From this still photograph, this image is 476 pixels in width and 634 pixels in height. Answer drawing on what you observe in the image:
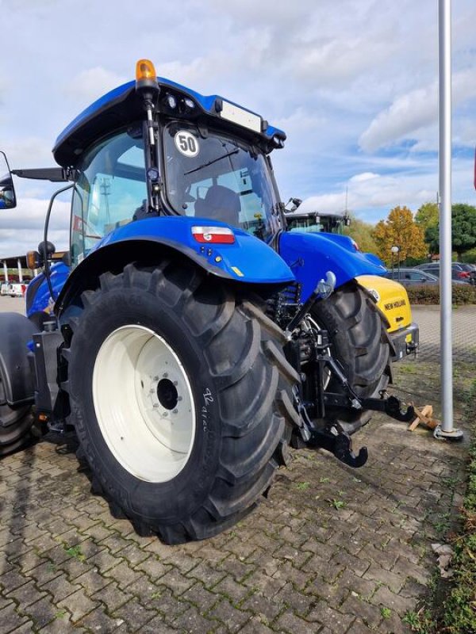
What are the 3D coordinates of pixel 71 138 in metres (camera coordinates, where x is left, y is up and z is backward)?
(1.15, 1.23, -3.10)

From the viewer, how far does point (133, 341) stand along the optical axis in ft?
8.55

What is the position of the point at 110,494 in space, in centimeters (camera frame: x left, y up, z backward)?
(72, -100, -253)

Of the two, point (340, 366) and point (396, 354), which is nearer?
point (340, 366)

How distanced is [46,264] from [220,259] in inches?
84.0

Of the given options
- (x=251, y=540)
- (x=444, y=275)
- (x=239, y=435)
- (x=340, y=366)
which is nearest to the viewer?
(x=239, y=435)

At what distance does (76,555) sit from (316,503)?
1.41 m

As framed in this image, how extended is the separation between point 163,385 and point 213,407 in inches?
27.0

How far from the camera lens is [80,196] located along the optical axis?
3336 mm

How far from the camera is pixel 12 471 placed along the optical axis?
339 cm

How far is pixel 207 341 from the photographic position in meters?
2.04

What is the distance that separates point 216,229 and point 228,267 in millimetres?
257

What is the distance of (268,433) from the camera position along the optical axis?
2.09m

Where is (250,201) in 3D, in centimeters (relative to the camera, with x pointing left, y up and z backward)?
(-9, 84, -327)

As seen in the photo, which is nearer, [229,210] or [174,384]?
[174,384]

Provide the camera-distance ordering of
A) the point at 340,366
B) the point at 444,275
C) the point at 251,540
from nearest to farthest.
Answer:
1. the point at 251,540
2. the point at 340,366
3. the point at 444,275

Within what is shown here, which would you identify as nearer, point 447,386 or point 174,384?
point 174,384

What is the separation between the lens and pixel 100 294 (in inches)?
97.5

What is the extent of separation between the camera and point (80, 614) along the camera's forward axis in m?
1.96

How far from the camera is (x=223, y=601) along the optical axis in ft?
6.57

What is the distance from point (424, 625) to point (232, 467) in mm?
1000

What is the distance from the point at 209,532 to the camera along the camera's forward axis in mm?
2191

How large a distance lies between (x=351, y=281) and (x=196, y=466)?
1.96 m
